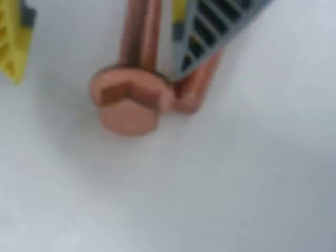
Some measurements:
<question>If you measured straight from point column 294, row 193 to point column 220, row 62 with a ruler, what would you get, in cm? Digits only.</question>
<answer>9.4</answer>
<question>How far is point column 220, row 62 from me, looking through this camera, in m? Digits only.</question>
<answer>0.133</answer>
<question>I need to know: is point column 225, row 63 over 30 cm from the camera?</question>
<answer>no</answer>
